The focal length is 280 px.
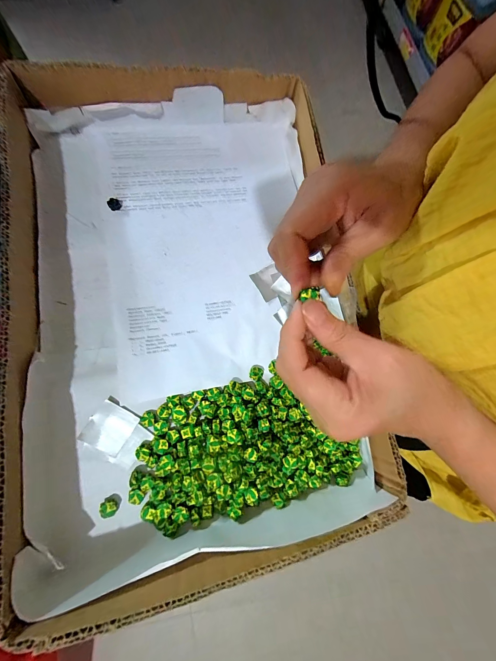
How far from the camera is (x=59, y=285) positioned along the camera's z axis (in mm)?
266

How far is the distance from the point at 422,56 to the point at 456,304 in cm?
109.3

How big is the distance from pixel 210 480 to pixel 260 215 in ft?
0.88

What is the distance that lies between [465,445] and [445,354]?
63mm

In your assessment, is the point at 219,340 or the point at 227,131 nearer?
the point at 219,340

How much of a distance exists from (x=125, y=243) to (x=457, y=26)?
0.97 m

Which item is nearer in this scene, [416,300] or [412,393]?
[412,393]

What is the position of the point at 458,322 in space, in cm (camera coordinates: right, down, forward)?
(11.8, -0.4, 15.8)

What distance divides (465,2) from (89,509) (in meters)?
1.18

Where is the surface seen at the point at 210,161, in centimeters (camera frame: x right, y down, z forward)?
(-4.3, -19.2, 32.1)

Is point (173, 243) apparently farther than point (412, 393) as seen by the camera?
Yes

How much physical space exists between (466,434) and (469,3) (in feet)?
3.31

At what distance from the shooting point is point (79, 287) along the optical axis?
27.0 centimetres

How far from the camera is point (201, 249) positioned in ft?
0.98

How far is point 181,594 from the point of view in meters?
0.18

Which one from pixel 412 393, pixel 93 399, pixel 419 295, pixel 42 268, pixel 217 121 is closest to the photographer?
pixel 412 393

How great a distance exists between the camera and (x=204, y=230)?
11.87 inches

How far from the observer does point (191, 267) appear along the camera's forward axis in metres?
0.29

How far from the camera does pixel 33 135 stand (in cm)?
27.1

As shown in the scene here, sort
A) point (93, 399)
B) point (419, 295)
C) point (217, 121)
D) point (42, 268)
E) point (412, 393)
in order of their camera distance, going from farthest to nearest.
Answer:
point (217, 121)
point (42, 268)
point (93, 399)
point (419, 295)
point (412, 393)

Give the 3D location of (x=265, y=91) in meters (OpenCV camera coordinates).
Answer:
(0.020, -0.260, 0.307)

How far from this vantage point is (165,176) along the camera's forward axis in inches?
12.10

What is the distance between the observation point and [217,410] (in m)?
0.25
